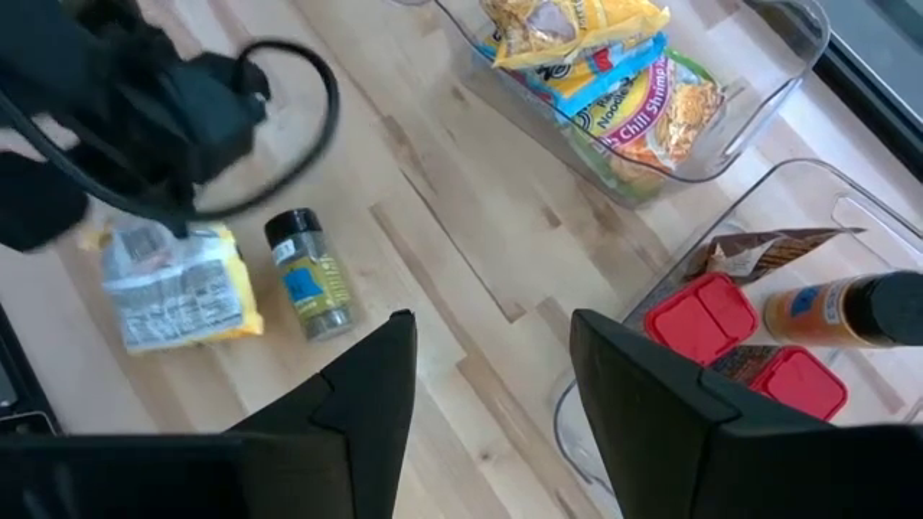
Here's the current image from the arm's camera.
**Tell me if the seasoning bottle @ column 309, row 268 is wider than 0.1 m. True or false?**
false

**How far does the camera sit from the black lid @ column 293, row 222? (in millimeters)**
roughly 373 mm

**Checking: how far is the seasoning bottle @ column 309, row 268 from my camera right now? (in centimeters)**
roughly 36.4 cm

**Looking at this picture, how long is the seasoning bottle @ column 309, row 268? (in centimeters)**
roughly 10.6 cm

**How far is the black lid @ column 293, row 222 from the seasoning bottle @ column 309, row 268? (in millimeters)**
roughly 41 mm

